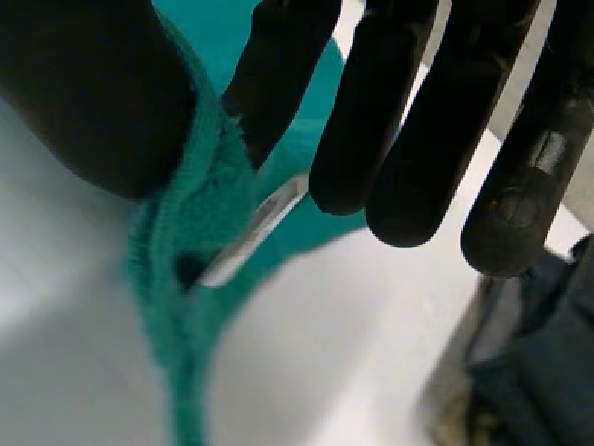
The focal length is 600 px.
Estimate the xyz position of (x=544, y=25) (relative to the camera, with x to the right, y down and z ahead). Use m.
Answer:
(0.244, -0.194, 0.591)

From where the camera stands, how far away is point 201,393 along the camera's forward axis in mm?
216

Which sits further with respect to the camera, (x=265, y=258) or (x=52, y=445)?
(x=265, y=258)

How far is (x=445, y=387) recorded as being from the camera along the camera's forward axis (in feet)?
0.985

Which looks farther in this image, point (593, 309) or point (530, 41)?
point (530, 41)

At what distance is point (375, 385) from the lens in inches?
10.69

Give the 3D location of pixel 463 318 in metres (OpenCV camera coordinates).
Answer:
(0.100, 0.057, 0.353)

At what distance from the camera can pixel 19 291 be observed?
20.2 centimetres

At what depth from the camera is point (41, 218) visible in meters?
0.226

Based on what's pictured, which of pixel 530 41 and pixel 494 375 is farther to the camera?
pixel 530 41

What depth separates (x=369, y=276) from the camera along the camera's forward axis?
325 millimetres

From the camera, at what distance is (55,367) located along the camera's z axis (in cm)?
19.1

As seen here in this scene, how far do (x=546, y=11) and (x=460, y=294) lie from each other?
362mm

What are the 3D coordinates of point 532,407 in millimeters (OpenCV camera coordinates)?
(84, 65, 206)

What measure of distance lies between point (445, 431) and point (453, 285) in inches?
5.17

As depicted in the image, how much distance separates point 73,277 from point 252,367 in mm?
76

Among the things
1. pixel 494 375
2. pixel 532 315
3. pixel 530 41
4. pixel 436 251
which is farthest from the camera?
pixel 530 41

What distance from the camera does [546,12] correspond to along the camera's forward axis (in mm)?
589

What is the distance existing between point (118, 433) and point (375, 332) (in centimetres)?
14.5

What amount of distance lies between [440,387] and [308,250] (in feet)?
0.319

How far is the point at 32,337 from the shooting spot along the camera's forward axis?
0.194 metres

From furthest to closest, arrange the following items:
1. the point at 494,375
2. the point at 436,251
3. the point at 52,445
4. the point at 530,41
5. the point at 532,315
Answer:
the point at 530,41 > the point at 436,251 > the point at 532,315 > the point at 494,375 > the point at 52,445

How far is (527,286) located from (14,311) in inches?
9.41
